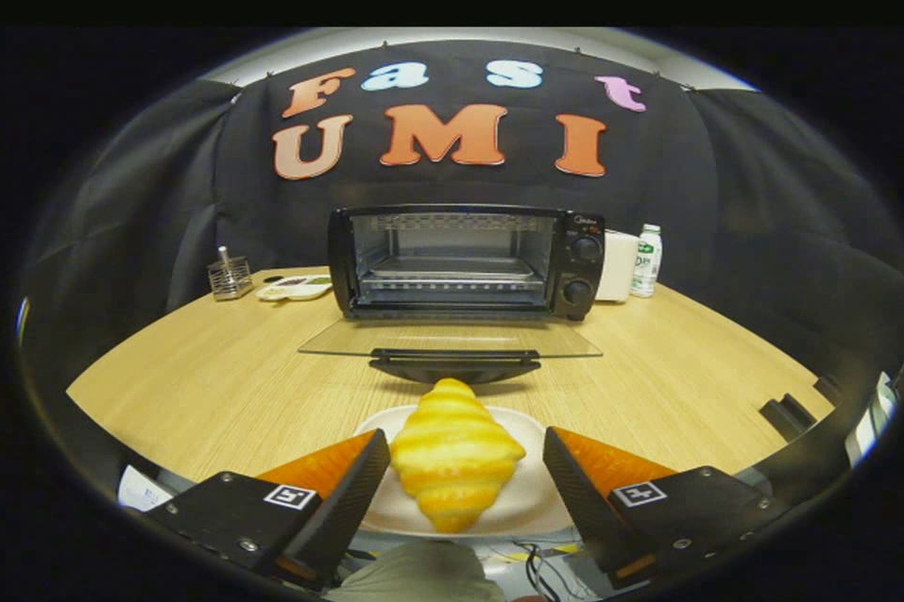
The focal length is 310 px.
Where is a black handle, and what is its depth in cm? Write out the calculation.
Location: (454, 363)
Edge pixels: (368, 365), (538, 367)
Apparent size = sqrt((538 - 368)**2 + (367 - 365)**2) = 170 px
Real size ~ 15.1 cm
Distance from the camera = focal length * real size / apparent size = 310 * 15.1 / 170 = 27.5 cm
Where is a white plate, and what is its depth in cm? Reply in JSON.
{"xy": [537, 507], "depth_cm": 14.5}
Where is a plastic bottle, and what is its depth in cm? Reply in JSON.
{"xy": [646, 259], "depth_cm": 53.0}
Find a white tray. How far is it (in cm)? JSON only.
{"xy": [296, 287], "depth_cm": 58.0}
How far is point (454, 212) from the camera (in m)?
0.35
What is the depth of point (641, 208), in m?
0.79
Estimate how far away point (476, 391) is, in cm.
27.2
